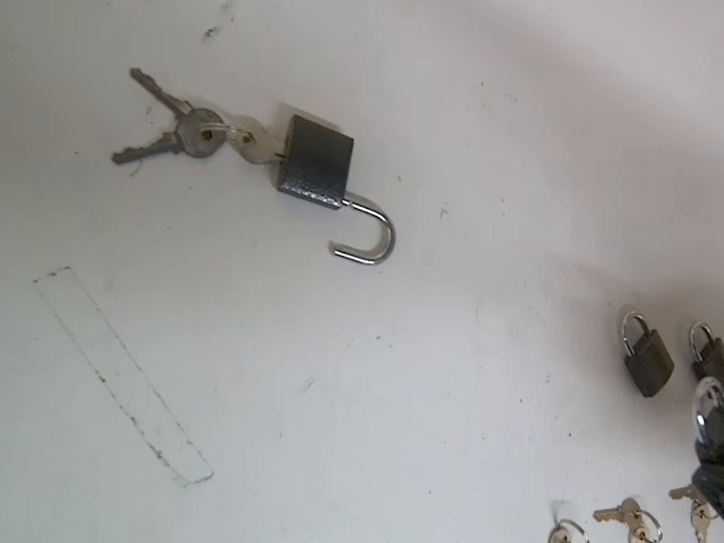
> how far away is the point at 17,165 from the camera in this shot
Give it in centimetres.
22.2 cm
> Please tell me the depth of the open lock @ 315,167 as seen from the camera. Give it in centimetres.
25.2 cm
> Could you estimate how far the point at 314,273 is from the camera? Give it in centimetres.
25.6 cm
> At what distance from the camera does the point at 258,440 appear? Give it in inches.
9.3 in
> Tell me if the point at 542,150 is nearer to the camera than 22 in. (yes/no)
yes
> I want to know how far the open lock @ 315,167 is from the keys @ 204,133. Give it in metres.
0.046 m
